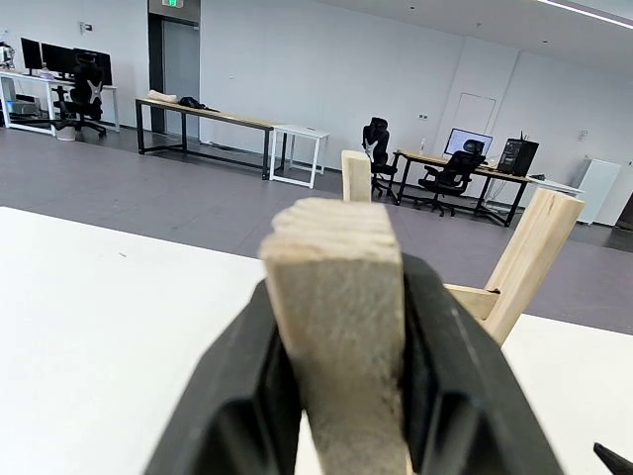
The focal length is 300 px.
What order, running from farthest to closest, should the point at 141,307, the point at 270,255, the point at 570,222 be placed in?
the point at 141,307 → the point at 570,222 → the point at 270,255

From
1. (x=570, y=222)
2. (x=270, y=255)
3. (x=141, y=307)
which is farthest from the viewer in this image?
(x=141, y=307)

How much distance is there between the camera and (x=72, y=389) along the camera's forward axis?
0.25m

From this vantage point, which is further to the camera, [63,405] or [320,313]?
[63,405]

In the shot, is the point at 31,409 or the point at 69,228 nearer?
the point at 31,409

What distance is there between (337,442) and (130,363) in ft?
0.97

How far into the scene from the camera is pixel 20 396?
237 millimetres

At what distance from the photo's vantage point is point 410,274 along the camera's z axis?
72 millimetres

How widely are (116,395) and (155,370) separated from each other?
35 millimetres

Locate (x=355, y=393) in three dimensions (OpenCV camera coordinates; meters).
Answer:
(0.005, 0.031, 0.065)

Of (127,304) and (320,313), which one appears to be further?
(127,304)

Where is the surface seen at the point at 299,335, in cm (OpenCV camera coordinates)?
(-0.7, 1.7, 6.1)

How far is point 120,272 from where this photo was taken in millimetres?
402

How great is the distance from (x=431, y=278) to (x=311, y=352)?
0.03 metres

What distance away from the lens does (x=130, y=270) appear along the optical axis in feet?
1.35

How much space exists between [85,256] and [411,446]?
50.9 centimetres

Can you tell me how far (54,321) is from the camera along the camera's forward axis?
31.1cm

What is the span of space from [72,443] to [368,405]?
0.895 ft

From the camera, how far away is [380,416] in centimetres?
6.7

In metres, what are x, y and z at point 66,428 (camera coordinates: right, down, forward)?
(-0.204, 0.134, 0.225)

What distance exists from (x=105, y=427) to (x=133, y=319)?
130mm

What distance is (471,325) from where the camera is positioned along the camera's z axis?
0.06 metres

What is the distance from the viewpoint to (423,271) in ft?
0.25
